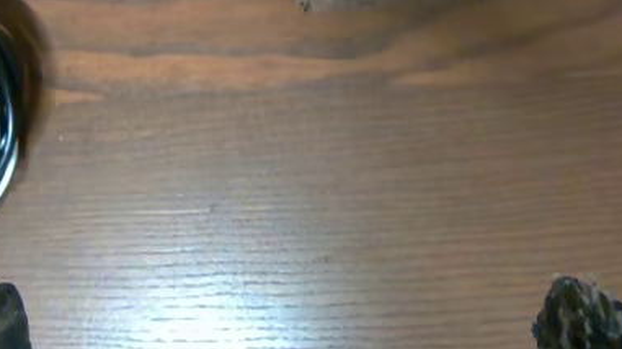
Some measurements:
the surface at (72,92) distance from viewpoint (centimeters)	25
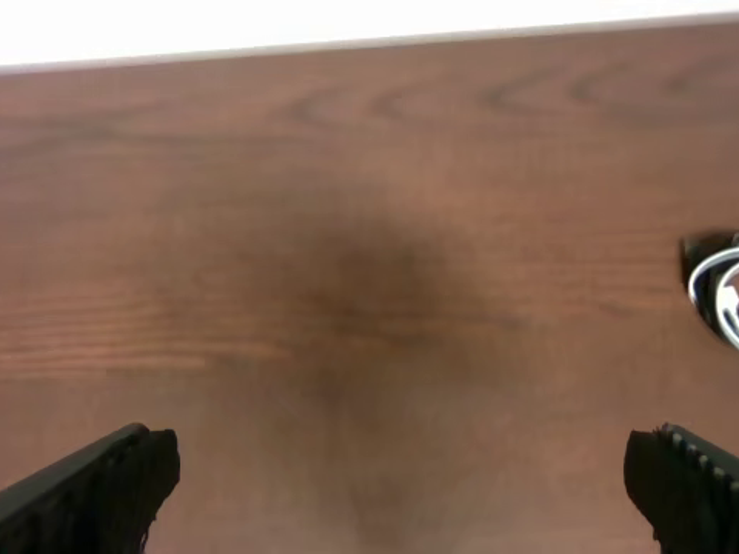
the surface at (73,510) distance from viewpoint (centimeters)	7
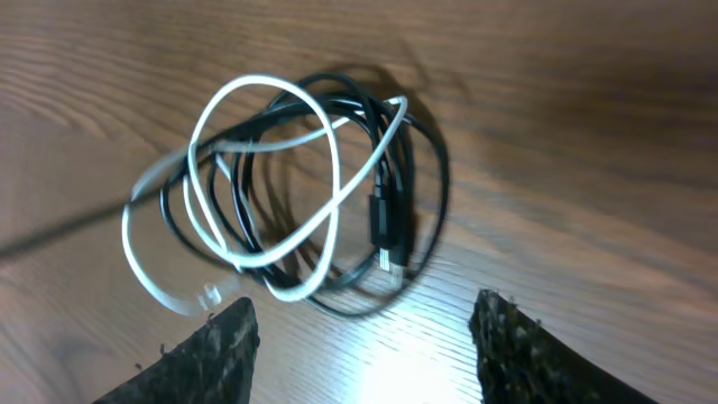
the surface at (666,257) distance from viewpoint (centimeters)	15
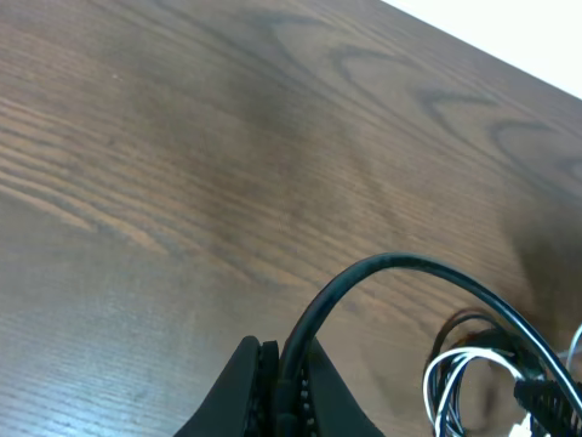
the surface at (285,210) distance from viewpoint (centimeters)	36
